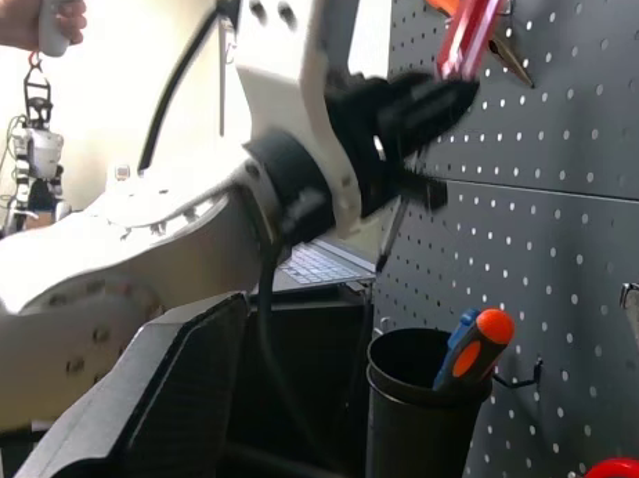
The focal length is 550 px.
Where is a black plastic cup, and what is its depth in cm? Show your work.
Pixel: (422, 427)
Edge pixels: (369, 428), (472, 428)
Apparent size = 472 - 369 = 103 px
True size ≈ 6.6 cm
Distance = focal length · true size / apparent size = 550 · 6.6 / 103 = 35.2 cm
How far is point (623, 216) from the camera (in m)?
0.293
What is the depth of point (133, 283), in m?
0.180
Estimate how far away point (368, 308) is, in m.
0.760
